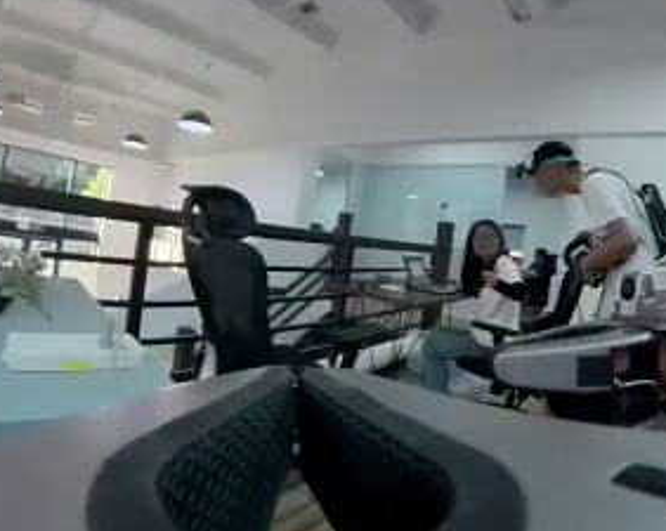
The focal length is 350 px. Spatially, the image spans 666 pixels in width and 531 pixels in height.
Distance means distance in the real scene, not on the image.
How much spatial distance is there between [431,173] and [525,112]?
88.64 inches

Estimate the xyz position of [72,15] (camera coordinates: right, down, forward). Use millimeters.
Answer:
(-3784, -3495, 3518)

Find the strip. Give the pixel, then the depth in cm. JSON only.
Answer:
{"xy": [72, 352], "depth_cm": 49.1}

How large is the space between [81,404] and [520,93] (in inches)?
157.53

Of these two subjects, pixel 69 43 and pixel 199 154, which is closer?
pixel 69 43

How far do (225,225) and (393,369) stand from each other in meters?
2.360

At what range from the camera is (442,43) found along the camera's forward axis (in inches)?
141.98

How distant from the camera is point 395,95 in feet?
13.231

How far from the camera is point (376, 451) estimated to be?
81 mm

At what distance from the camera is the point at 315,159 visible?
200.52 inches

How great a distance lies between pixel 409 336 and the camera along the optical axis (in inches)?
136.79

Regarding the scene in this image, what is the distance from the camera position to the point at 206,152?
20.823 feet

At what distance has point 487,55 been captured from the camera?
10.859 feet

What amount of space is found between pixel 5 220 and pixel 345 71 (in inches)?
274.54

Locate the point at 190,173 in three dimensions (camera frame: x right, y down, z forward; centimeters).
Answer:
(-288.5, -180.3, 665.1)

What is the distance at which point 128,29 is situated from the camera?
402.3cm

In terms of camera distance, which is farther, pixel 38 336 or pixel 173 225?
pixel 173 225

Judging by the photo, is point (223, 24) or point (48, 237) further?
point (48, 237)
